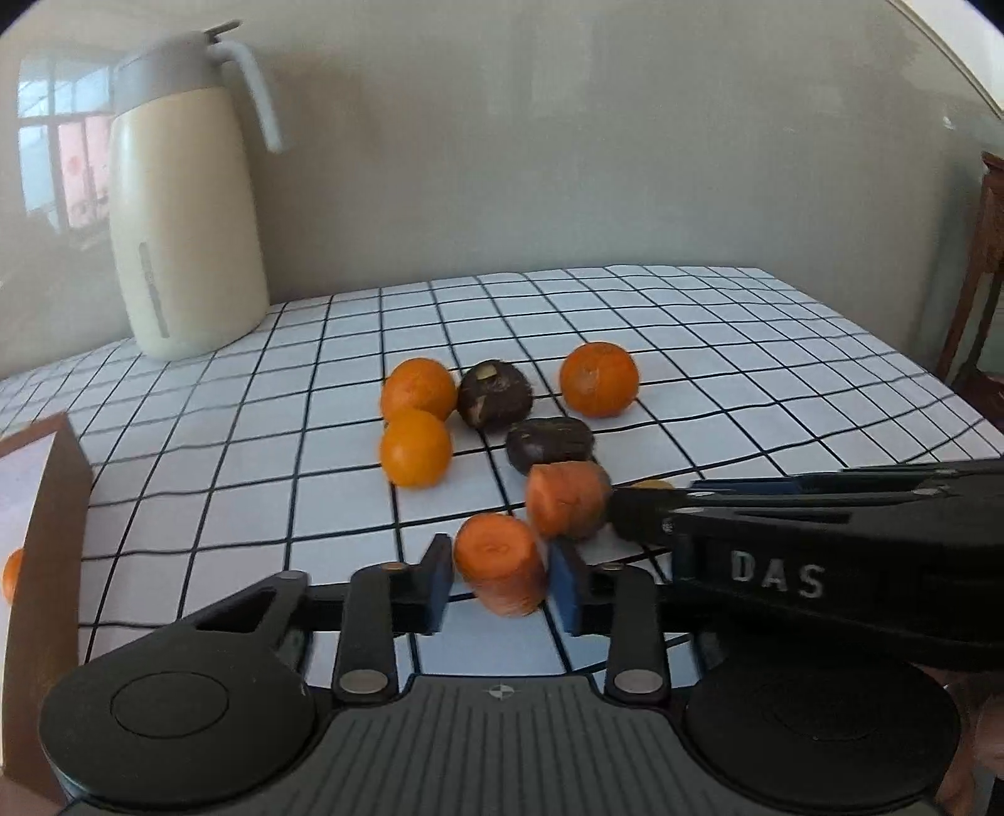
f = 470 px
1. Ignore everything else; how wide is the small orange fruit at x=597, y=375? Tell me briefly.
1.7 inches or so.
2. Which is the more distant of the small orange fruit at x=597, y=375 and the cream thermos jug? Tell me briefly.
The cream thermos jug is further.
